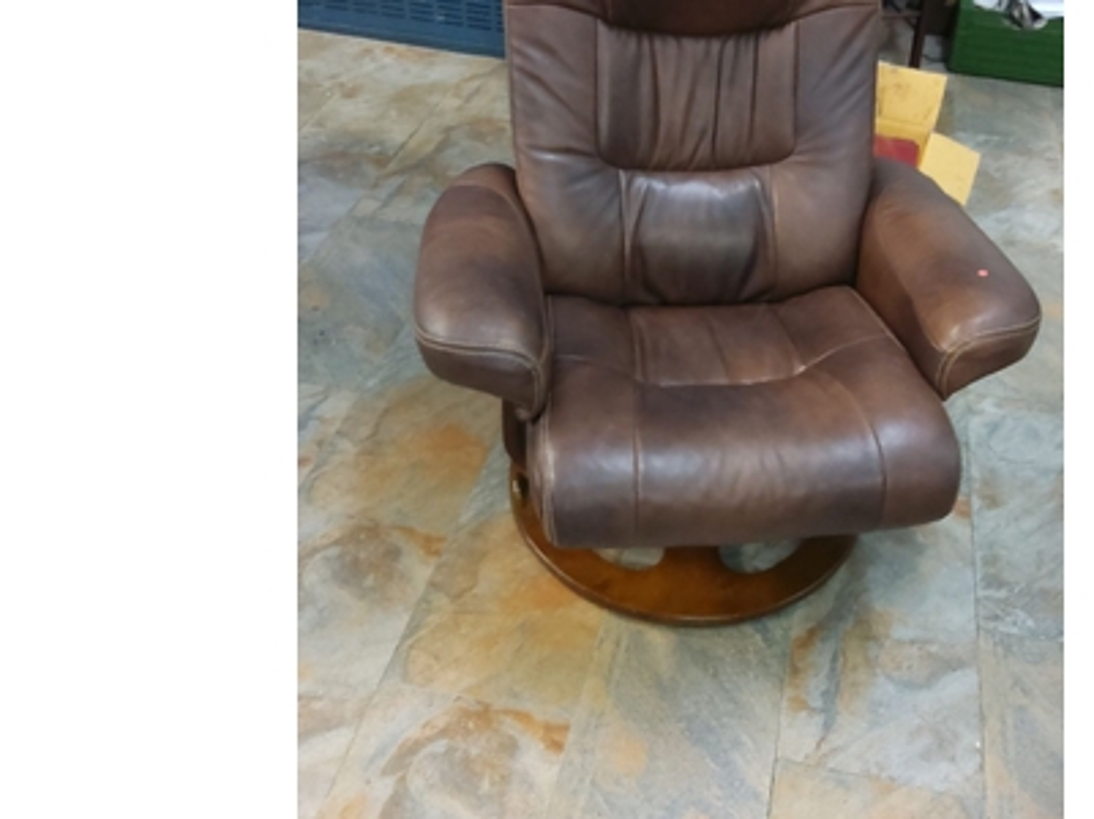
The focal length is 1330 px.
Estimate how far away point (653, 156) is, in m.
1.82
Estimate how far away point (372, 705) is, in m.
1.66
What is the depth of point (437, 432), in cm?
201.2
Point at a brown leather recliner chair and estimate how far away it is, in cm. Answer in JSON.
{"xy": [710, 211], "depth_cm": 182.8}
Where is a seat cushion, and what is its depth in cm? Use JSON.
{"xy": [735, 424], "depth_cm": 155.6}
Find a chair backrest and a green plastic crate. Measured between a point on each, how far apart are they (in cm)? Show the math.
Chair backrest: pixel (694, 45), depth ≈ 177.8 cm
Green plastic crate: pixel (1005, 45), depth ≈ 294.8 cm
Offset across the image ≈ 75.2 cm
Depth offset = 294.8 − 177.8 = 117.0 cm
Straight-line distance = √(offset across the image² + depth offset²) = √(75.2² + 117.0²) = 139.1 cm
